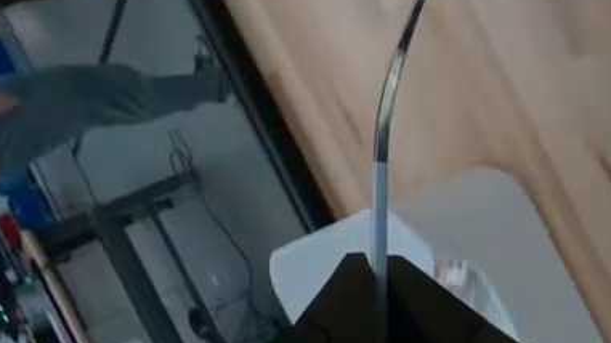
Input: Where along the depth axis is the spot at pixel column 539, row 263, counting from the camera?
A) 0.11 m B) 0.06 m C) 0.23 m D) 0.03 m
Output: C
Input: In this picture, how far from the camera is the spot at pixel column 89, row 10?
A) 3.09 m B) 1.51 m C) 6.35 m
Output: A
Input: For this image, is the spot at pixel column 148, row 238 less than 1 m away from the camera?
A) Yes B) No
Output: B
